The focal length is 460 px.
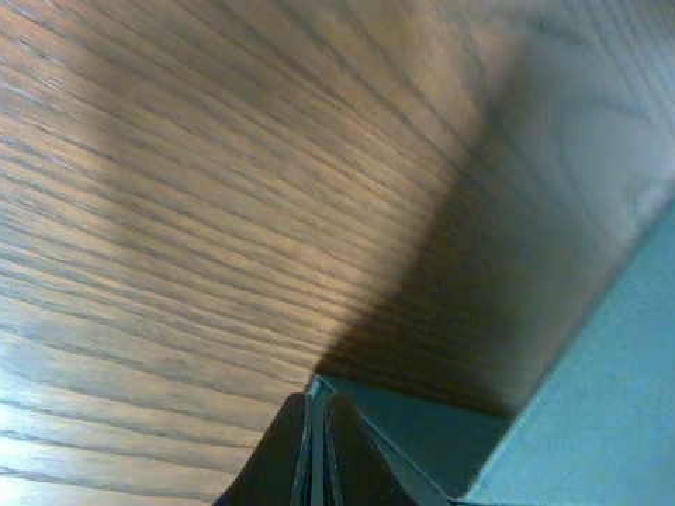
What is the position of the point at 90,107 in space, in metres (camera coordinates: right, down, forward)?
(-0.071, -0.042, 0.127)

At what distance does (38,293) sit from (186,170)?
0.189 feet

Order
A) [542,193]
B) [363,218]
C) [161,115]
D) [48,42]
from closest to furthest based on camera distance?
[48,42]
[161,115]
[363,218]
[542,193]

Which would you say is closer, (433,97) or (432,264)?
(433,97)

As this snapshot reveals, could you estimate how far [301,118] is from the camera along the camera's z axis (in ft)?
0.54

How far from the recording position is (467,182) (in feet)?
0.73

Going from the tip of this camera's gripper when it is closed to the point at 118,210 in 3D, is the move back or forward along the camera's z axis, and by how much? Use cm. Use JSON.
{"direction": "forward", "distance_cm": 4.3}

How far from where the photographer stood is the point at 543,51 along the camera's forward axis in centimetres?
22.7

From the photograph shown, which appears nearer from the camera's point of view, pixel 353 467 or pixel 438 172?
pixel 353 467

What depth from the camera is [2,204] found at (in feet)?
0.40

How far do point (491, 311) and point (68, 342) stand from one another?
0.692 ft

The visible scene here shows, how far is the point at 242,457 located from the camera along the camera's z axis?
0.625ft

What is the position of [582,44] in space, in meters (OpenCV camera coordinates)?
(0.127, -0.109, 0.242)

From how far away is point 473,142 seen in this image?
21.6cm

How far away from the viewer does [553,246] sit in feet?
0.91

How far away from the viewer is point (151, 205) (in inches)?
5.63

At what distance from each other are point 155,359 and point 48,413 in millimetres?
36

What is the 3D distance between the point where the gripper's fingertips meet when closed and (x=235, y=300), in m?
0.08

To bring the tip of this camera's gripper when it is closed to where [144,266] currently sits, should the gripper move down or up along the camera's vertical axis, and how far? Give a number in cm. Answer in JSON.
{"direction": "up", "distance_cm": 3.0}

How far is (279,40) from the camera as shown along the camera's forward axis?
0.499ft

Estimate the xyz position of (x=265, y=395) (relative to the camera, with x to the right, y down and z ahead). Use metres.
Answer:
(-0.030, 0.059, 0.188)

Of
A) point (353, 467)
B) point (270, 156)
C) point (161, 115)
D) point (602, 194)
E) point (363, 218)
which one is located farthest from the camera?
point (602, 194)

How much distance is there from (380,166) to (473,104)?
0.188 ft

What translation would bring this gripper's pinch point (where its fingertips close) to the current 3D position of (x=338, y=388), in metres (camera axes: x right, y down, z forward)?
(0.006, 0.024, 0.100)

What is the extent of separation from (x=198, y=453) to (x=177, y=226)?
9.3 cm

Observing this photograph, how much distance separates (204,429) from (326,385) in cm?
5.3

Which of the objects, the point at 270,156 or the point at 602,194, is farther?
the point at 602,194
